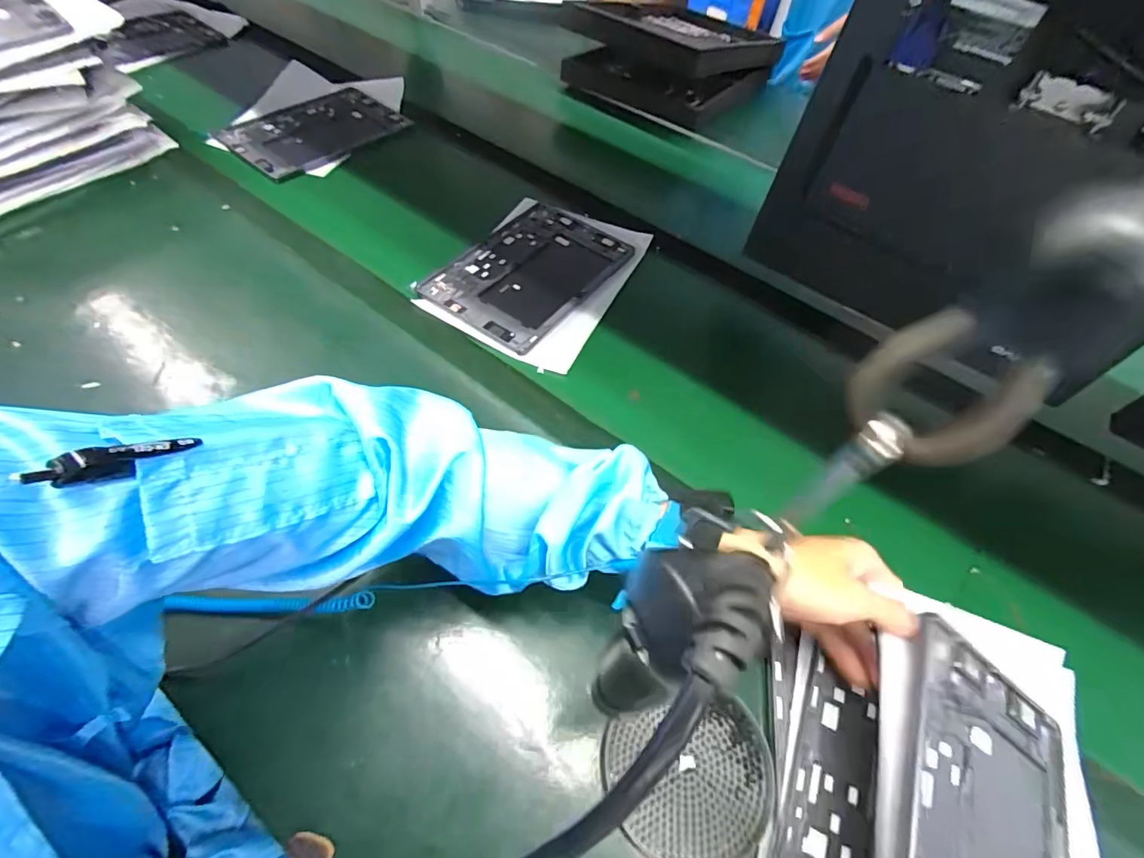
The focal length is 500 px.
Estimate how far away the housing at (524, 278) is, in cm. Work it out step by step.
Endpoints: (415, 300), (634, 247)
Real size: about 28.9 cm
Apparent size = sqrt((634 - 415)^2 + (300 - 247)^2) = 225 px
Distance from the camera = focal length * real size / apparent size = 500 * 28.9 / 225 = 64.2 cm
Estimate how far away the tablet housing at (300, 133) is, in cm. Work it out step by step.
Endpoints: (214, 138), (410, 122)
Real size: about 30.8 cm
Apparent size = sqrt((410 - 214)^2 + (138 - 122)^2) = 197 px
Distance from the camera = focal length * real size / apparent size = 500 * 30.8 / 197 = 78.2 cm
